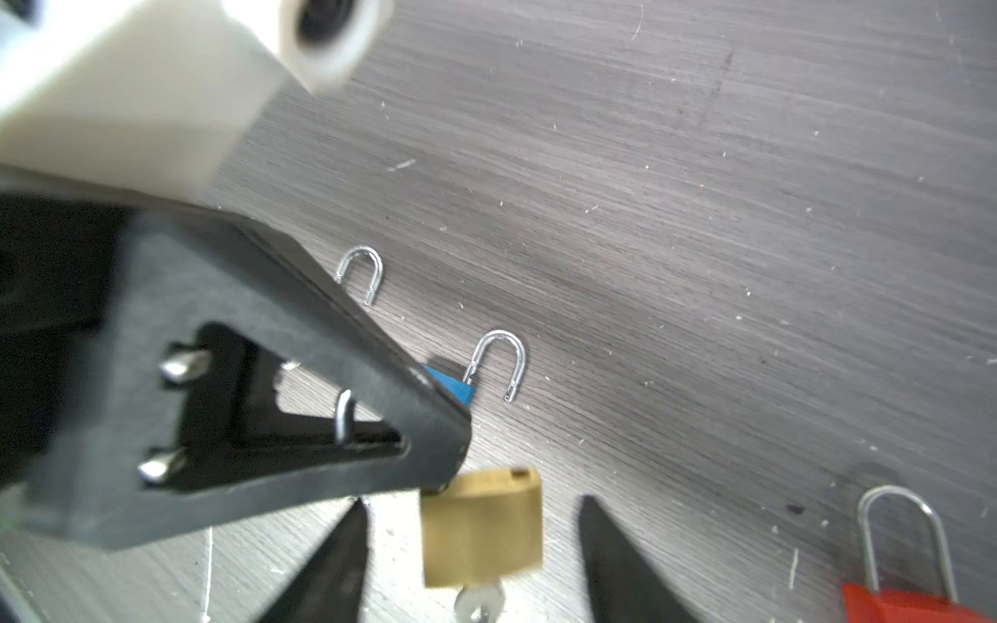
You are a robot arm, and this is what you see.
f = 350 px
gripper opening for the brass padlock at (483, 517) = 3.2 cm
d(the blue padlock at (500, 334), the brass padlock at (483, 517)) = 12.7 cm
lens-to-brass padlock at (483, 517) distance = 9.1 cm
